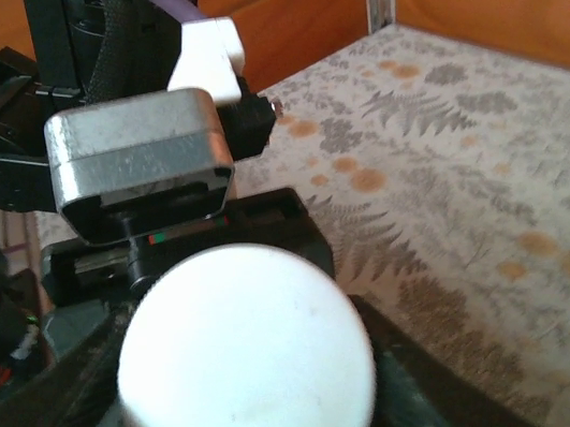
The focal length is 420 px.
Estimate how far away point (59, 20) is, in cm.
17.3
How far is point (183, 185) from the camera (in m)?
0.099
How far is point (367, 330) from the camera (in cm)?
7.1
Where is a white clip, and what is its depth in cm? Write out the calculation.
Pixel: (208, 56)
Edge pixels: (180, 51), (243, 66)
Size in the image = sqrt((243 - 180)^2 + (66 - 51)^2) = 65 px
Real size: about 1.8 cm
Depth = focal length * real size / size in the image = 420 * 1.8 / 65 = 11.6 cm
